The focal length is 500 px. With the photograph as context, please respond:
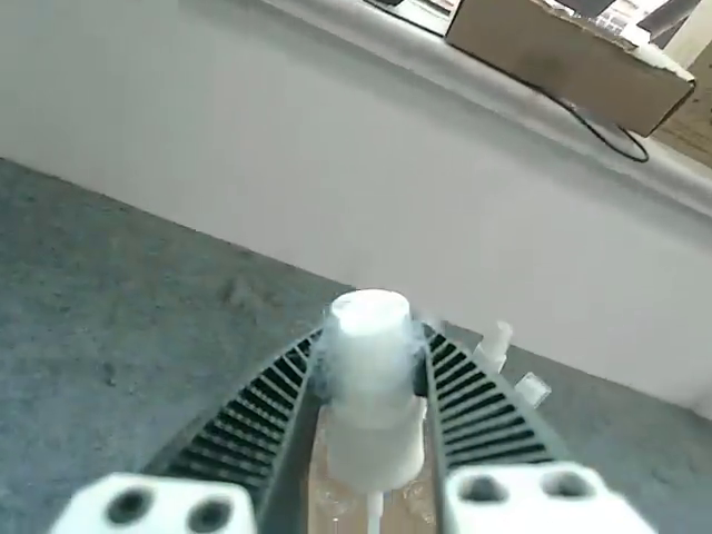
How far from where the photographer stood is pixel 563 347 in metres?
0.707

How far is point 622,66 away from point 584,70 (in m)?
0.037

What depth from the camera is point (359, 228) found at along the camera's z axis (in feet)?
1.997

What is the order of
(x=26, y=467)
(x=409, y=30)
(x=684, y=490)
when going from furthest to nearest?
(x=684, y=490) → (x=409, y=30) → (x=26, y=467)

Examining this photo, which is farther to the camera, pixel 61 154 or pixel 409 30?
pixel 61 154

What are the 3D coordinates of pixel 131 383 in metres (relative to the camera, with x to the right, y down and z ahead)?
(-0.169, 0.089, 0.382)

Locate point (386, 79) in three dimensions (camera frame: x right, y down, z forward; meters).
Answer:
(0.033, -0.195, 0.527)

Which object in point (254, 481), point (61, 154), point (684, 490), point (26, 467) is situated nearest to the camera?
point (254, 481)

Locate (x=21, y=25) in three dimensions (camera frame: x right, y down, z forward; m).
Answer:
(-0.332, -0.240, 0.497)

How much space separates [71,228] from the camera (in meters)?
0.492

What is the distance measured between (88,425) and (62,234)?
0.220 meters

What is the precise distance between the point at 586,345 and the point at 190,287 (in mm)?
537

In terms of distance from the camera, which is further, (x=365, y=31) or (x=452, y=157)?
(x=452, y=157)

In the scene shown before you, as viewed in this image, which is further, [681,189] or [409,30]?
[681,189]

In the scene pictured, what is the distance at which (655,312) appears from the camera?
67.9cm

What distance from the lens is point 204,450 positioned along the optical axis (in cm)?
9.1

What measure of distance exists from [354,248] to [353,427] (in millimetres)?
498

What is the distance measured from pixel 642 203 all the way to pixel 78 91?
642 millimetres

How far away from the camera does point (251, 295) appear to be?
527 mm

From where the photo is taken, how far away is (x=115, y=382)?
1.237 feet

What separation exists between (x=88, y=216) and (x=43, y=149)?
110mm

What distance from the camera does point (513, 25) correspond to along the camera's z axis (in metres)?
0.493

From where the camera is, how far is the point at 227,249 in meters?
0.571
